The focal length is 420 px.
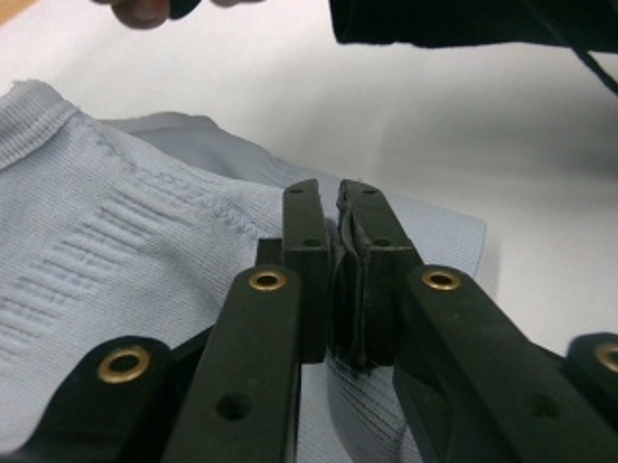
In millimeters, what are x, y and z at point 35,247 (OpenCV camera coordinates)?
(-110, 7, 166)

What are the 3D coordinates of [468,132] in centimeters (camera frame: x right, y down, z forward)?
(8.8, -5.5, 23.4)

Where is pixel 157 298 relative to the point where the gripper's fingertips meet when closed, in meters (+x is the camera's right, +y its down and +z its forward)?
(-0.061, 0.030, 0.052)

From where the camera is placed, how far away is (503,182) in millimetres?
212

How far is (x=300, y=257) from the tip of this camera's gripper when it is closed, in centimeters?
2.7

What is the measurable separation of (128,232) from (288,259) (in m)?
0.108

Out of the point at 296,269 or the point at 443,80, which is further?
the point at 443,80

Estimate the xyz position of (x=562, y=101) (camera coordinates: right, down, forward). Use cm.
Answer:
(14.7, -7.5, 24.4)

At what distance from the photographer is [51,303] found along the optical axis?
15.9cm

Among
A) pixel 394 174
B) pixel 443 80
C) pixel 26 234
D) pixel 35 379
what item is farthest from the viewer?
pixel 443 80

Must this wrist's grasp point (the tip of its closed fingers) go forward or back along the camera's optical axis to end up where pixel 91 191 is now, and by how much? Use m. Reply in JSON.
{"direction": "forward", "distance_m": 0.064}

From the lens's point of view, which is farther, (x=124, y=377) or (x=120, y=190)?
(x=120, y=190)

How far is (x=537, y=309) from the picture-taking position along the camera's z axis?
17.1 cm

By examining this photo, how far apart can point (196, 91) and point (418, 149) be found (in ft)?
0.487

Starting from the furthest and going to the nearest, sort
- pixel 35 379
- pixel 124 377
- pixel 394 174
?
pixel 394 174 > pixel 35 379 > pixel 124 377

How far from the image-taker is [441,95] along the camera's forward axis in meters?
0.254

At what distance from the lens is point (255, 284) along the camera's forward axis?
0.076 metres

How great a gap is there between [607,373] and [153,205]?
152 mm

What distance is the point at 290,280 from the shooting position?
0.248 feet

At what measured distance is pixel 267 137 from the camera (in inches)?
9.56

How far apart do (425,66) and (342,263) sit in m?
0.220

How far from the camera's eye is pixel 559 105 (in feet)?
0.796

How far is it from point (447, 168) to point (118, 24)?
287 mm

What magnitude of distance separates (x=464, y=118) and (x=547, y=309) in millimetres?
119

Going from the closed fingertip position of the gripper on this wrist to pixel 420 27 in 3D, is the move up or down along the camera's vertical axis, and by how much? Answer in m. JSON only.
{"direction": "up", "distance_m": 0.089}

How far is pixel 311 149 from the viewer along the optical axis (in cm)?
23.5
